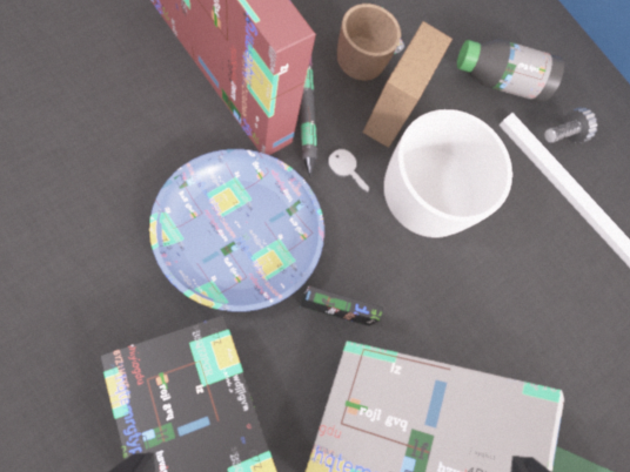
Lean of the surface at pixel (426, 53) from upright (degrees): 90°
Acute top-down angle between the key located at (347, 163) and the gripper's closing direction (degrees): 47°
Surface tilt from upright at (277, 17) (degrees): 90°
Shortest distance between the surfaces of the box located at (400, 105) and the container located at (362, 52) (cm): 1.2 centimetres
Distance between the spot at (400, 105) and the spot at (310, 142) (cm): 9.5 centimetres
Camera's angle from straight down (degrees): 20°
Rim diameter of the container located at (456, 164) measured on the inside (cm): 10.5 centimetres
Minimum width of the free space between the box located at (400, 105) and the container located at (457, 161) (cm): 0.8 centimetres
